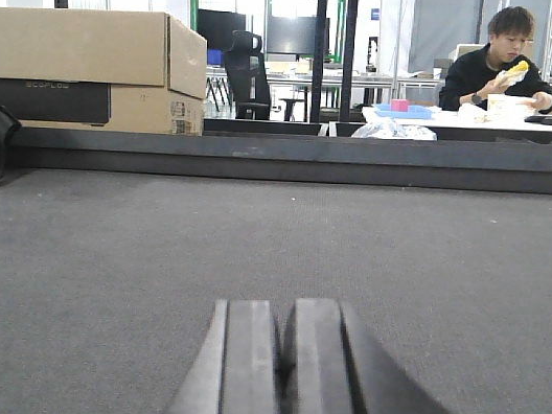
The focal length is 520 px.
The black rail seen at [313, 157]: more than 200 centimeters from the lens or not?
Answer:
No.
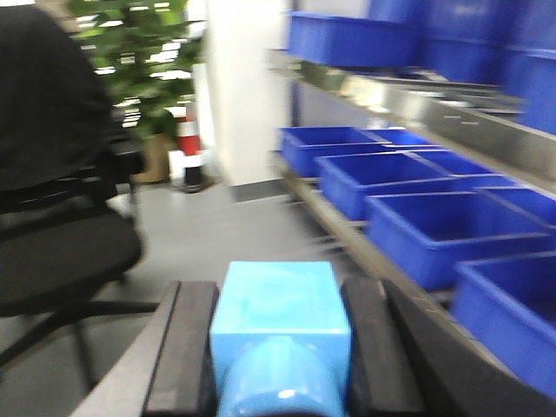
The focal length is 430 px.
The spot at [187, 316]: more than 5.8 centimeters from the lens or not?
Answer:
Yes.
